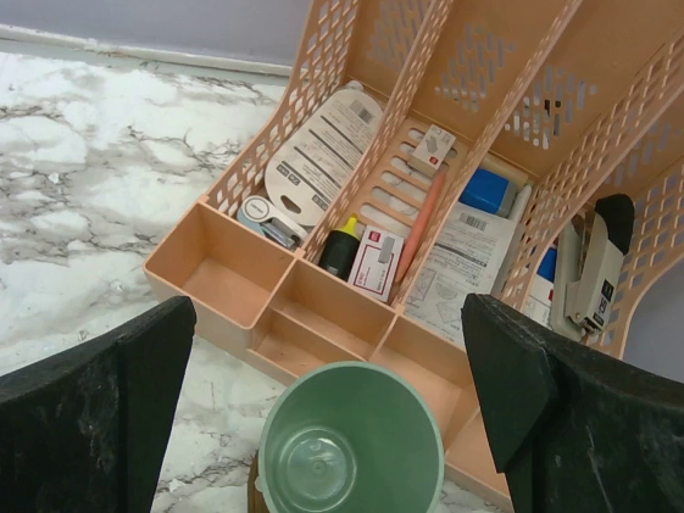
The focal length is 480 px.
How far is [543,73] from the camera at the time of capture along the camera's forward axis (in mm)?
416

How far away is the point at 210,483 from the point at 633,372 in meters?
0.327

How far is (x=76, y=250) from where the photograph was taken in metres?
0.399

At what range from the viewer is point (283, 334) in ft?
1.222

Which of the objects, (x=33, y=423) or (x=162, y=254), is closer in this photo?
(x=33, y=423)

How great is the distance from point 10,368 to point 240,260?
7.17 inches

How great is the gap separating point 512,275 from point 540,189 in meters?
0.121

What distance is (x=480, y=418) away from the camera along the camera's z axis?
0.392 m

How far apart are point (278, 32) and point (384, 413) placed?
41.9 cm

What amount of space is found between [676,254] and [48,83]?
57.6cm

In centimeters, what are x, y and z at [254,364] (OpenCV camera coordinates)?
(-6.8, 8.4, 37.3)

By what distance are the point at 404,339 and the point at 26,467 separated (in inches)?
11.83

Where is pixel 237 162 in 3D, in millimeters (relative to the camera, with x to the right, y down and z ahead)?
(-80, -71, 365)

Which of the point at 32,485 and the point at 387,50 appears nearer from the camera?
the point at 32,485

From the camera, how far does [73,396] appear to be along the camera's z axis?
0.084 m

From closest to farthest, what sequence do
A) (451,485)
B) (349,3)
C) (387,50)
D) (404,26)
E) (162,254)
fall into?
(162,254), (451,485), (349,3), (404,26), (387,50)

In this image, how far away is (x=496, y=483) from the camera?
371 millimetres

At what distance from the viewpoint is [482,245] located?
449mm

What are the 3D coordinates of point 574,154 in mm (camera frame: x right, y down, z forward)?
(216, -95, 437)

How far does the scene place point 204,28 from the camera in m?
0.505

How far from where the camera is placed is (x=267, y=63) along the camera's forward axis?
0.536m

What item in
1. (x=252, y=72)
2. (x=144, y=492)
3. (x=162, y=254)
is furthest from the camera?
(x=252, y=72)

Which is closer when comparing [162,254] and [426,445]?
[426,445]
